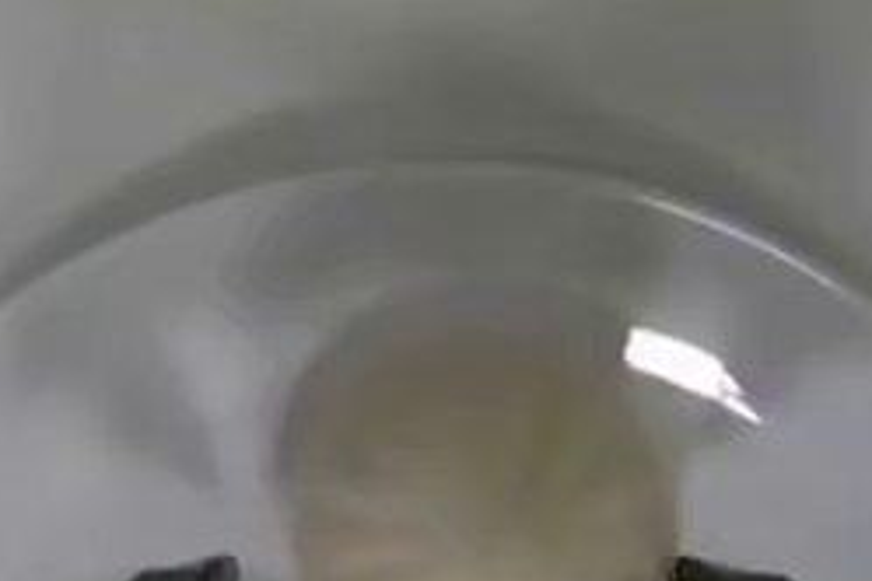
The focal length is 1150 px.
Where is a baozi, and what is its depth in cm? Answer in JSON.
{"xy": [481, 502], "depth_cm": 24.8}
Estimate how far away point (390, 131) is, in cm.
25.5
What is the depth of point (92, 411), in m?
0.234
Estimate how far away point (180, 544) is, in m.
0.241
